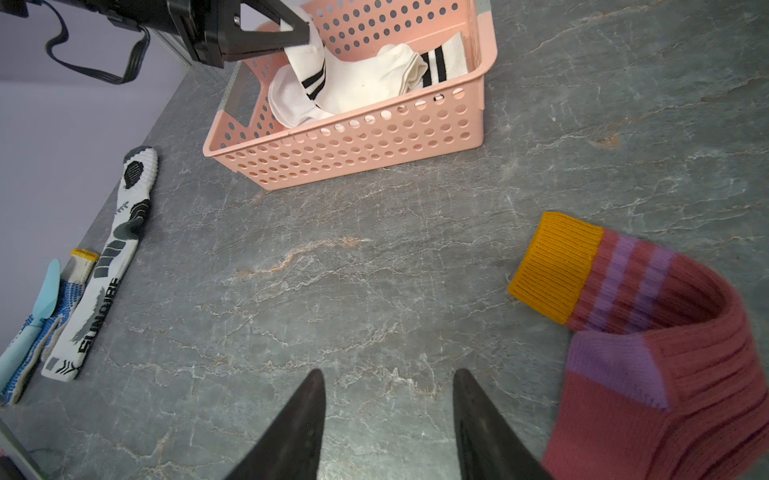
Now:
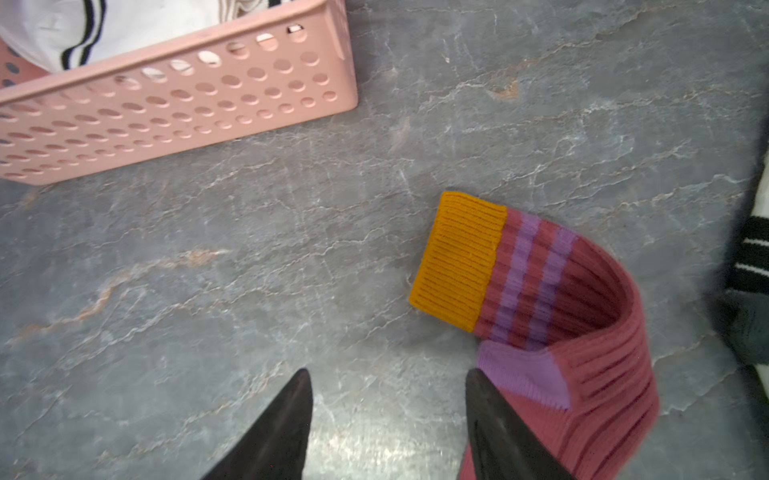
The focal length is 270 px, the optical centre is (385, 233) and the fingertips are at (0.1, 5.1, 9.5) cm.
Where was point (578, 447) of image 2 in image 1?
[678, 450]
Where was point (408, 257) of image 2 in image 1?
[509, 259]
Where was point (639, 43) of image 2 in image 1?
[751, 103]
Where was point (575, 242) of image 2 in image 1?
[673, 259]
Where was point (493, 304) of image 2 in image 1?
[587, 305]
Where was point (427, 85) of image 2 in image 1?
[534, 136]
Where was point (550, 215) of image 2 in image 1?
[650, 240]
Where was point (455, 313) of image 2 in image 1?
[549, 306]
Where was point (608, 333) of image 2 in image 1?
[704, 326]
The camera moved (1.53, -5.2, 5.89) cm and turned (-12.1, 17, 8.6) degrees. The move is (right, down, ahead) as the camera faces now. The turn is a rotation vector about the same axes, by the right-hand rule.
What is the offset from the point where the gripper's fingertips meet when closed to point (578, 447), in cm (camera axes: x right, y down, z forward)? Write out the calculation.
Match in image 1: (678, 450)
Lens distortion: small
Without the rotation = (678, 450) rotated by (12.1, -17, -8.6) degrees = (540, 310)
Disparity in y = 310 − 447 = -137 px
Pixels from centre = 310 − 233 = 77 px
Depth = (focal length × move down − pixels from centre × move ahead) ÷ disparity = (270 × (-5.2) − 77 × 5.89) ÷ (-137) = (-1404 − 453.53) ÷ (-137) = -1857.53 ÷ (-137) = 13.6 cm
Right of the camera ≈ 9.7 cm
Down from the camera ≈ 10.1 cm
From the fingertips = (right, down, depth) − fingertips = (9.7, 10.1, 13.6) − (0.1, 5.1, 9.5) = (9.6, 5.0, 4.1) cm
Between the fingers? no
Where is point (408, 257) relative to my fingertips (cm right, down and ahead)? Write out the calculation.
Match in image 1: (509, 259)
Lens distortion: small
Without the rotation = (509, 259) rotated by (12.1, -17, -8.6) degrees = (420, 190)
Disparity in y = 190 − 257 = -67 px
Pixels from centre = 190 − 233 = -43 px
Depth = (focal length × move down − pixels from centre × move ahead) ÷ disparity = (270 × (-5.2) − (-43) × 5.89) ÷ (-67) = (-1404 − (-253.27)) ÷ (-67) = -1150.73 ÷ (-67) = 17.2 cm
Right of the camera = (x − centre x) × depth ÷ focal length = (408 − 385) × 17.2 ÷ 270 = 1.5 cm
Down from the camera = (y − centre y) × depth ÷ focal length = (257 − 233) × 17.2 ÷ 270 = 1.5 cm
From the fingertips = (right, down, depth) − fingertips = (1.5, 1.5, 17.2) − (0.1, 5.1, 9.5) = (1.4, -3.6, 7.7) cm
Between the fingers? no
